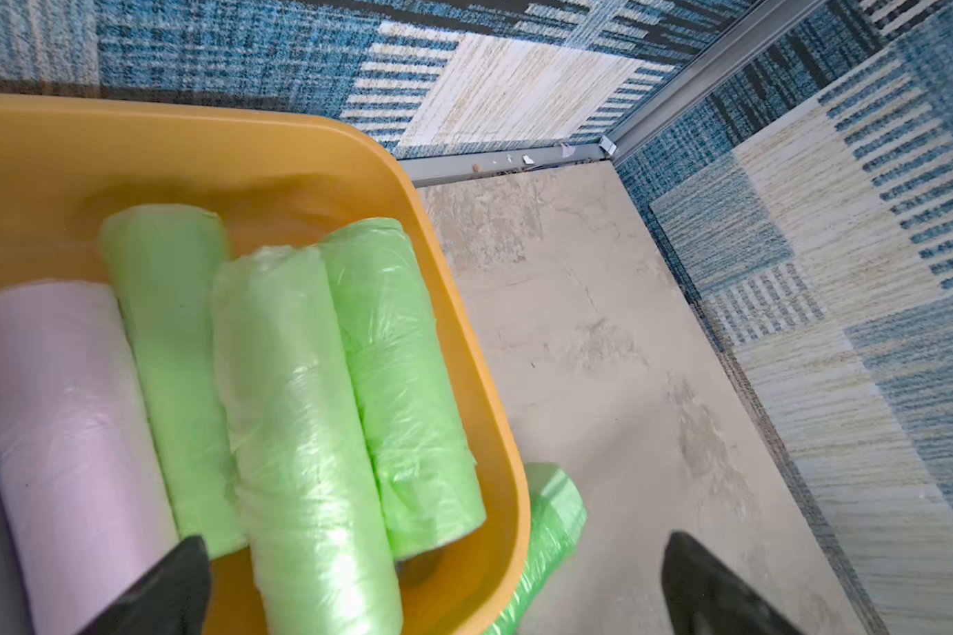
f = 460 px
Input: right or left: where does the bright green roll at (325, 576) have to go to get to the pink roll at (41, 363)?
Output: left
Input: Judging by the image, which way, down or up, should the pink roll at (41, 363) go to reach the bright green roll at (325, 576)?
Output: down
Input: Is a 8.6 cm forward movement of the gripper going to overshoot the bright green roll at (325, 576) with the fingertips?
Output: Yes.
